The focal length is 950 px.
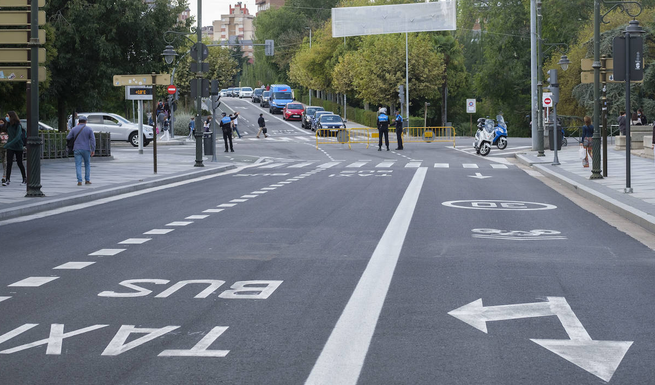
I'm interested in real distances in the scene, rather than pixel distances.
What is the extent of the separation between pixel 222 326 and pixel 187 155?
110 feet

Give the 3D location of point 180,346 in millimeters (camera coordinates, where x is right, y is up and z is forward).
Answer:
(-977, -1021, 6307)

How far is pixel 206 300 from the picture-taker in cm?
796

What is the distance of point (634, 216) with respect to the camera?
14.3 m

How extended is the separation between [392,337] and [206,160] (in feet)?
96.1

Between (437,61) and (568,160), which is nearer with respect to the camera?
(568,160)

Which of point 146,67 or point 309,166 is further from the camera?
point 146,67

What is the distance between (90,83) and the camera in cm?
4079

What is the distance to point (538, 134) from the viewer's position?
37.9 m

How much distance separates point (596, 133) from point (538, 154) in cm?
1304

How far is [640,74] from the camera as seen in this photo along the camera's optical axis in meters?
18.2

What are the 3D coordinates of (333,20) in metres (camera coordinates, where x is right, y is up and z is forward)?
(0.31, 9.46, 52.17)

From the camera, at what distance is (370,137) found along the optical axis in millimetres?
64255

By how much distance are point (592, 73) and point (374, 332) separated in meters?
18.8

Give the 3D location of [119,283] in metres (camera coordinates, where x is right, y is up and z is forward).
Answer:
(-1.93, -0.85, 8.81)

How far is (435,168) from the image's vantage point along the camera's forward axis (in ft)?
98.9

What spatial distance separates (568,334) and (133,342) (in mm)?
3020

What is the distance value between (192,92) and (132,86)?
20.5ft

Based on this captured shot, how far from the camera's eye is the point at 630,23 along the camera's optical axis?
766 inches

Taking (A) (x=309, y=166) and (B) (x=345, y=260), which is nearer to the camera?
(B) (x=345, y=260)

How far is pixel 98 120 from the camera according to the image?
50716mm

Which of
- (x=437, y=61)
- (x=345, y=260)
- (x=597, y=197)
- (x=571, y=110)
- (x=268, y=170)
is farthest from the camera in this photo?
(x=437, y=61)

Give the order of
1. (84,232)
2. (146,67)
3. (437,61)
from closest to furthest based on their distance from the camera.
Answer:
(84,232) → (146,67) → (437,61)
